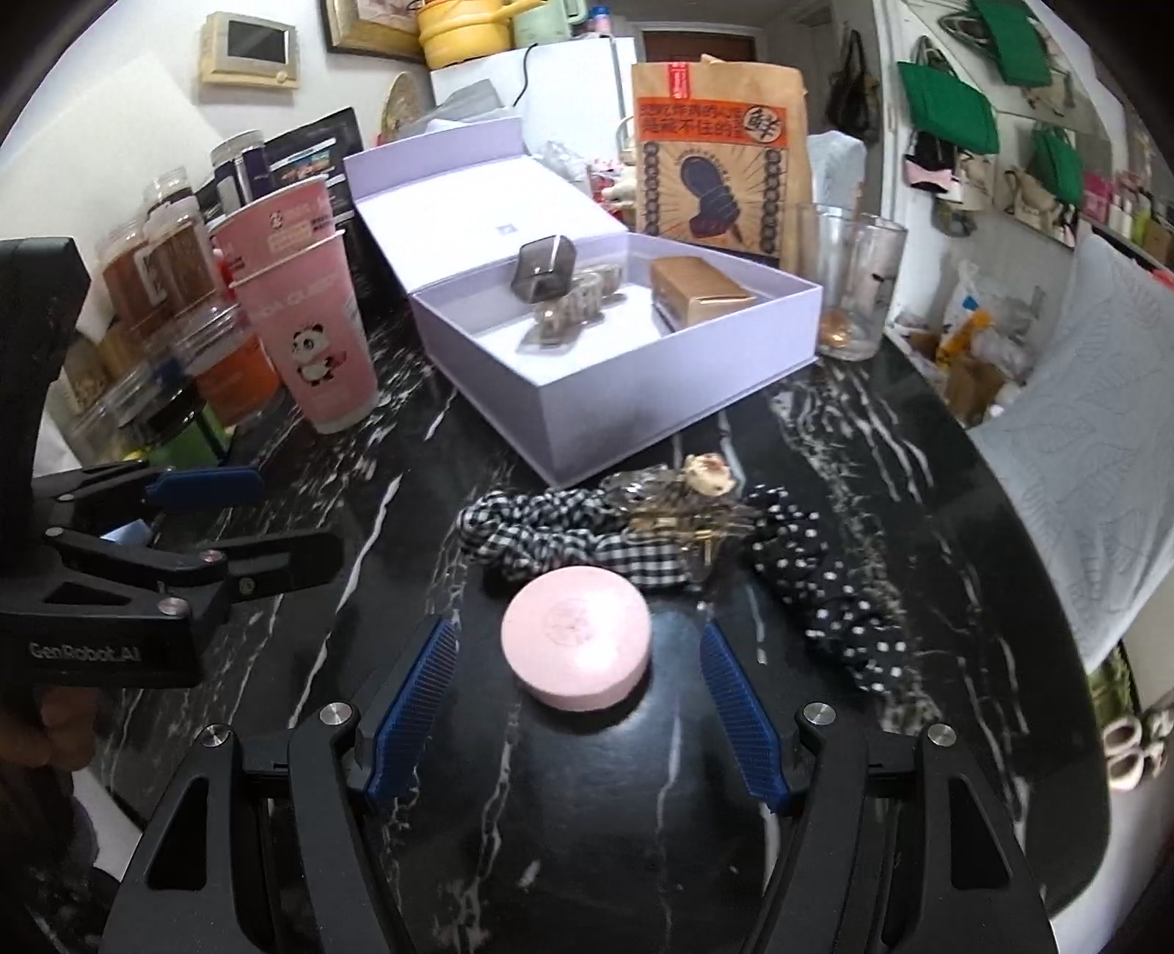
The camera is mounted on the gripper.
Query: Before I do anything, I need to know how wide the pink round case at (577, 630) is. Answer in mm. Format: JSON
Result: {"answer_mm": 49}
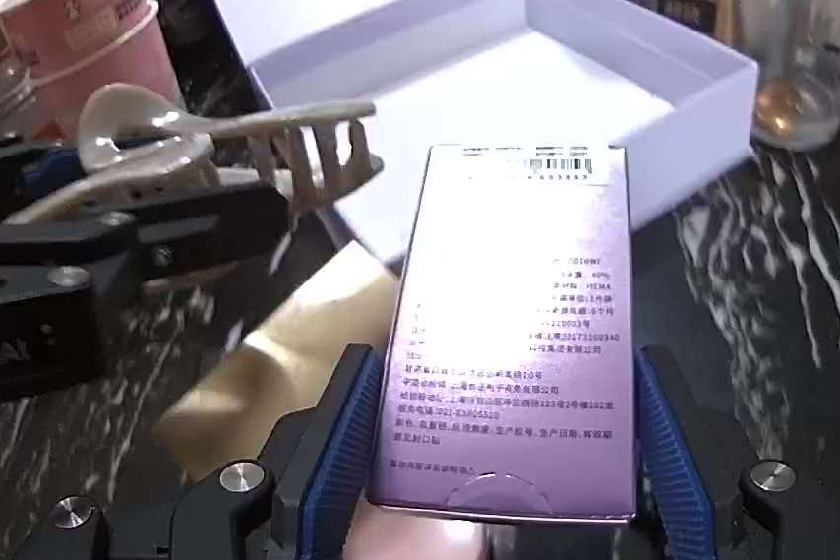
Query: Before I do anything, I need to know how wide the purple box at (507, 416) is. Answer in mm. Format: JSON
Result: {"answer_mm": 49}
